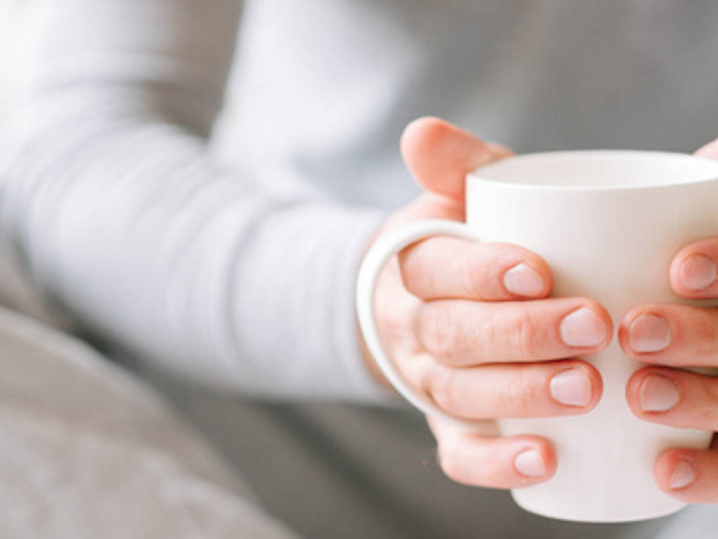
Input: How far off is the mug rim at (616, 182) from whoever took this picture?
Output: In camera coordinates, the mug rim at (616, 182) has a depth of 19.7 in.
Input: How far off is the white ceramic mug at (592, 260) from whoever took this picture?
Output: In camera coordinates, the white ceramic mug at (592, 260) has a depth of 17.4 in.
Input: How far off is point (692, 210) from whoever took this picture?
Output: In camera coordinates, point (692, 210) has a depth of 17.3 in.
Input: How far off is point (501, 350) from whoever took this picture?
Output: In camera coordinates, point (501, 350) has a depth of 18.2 in.
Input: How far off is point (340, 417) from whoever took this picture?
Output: In camera coordinates, point (340, 417) has a depth of 26.2 in.
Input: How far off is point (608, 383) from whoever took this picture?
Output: In camera coordinates, point (608, 383) has a depth of 17.9 in.
